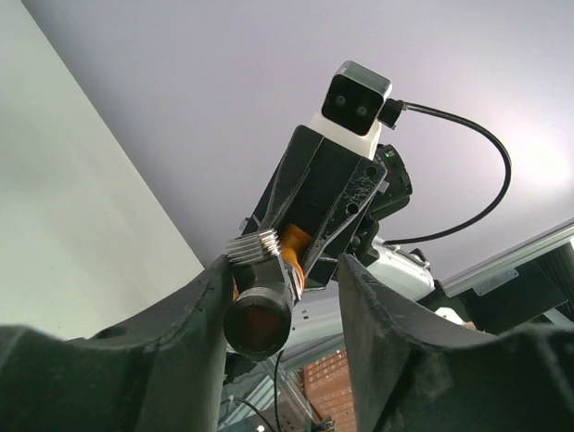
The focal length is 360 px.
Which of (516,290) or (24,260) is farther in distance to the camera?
(516,290)

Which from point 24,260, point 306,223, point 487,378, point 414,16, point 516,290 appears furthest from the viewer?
point 516,290

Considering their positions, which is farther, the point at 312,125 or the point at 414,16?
the point at 414,16

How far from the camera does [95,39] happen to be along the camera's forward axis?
76.4 cm

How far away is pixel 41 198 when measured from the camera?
0.494 m

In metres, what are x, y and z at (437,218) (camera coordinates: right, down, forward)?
(0.341, 0.006, 0.812)

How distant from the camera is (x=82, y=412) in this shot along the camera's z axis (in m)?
0.046

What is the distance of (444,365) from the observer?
4.7 centimetres

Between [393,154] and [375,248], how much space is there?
0.134 m

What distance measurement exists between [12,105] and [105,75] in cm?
28.2

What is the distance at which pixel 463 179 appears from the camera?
30.97 inches

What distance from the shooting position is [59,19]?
758 mm

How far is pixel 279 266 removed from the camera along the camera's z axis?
0.446 ft

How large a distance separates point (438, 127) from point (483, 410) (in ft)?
2.648

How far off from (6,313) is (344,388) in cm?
75.0

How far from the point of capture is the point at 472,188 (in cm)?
79.0

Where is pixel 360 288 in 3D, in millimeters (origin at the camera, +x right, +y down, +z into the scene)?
(21, 21, 105)
